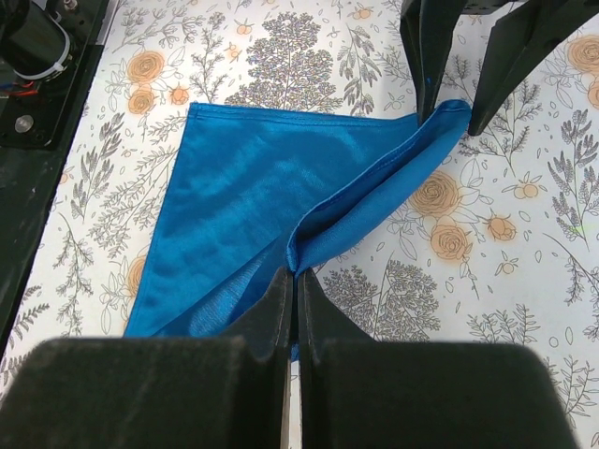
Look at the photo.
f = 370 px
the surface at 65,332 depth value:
0.298 metres.
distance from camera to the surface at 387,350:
0.033 metres.
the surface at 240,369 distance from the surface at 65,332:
0.328 metres.
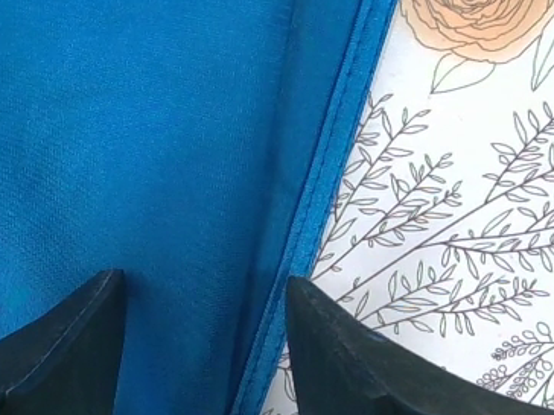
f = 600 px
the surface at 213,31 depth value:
0.135 metres.
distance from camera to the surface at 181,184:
0.143 metres.
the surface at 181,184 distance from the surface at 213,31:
0.036 metres.
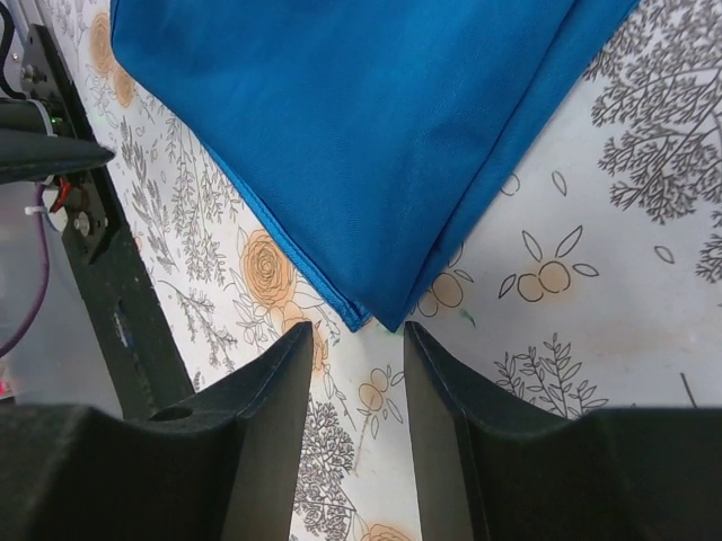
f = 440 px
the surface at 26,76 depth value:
0.375 metres.
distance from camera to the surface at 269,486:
0.082 metres.
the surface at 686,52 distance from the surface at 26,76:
0.469 metres.
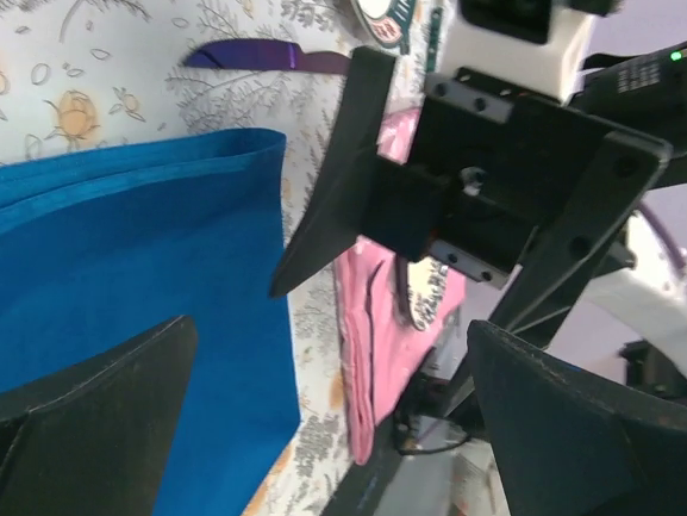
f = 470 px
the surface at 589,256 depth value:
0.191 metres.
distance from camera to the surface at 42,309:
0.185 metres.
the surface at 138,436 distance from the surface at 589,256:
0.175 metres.
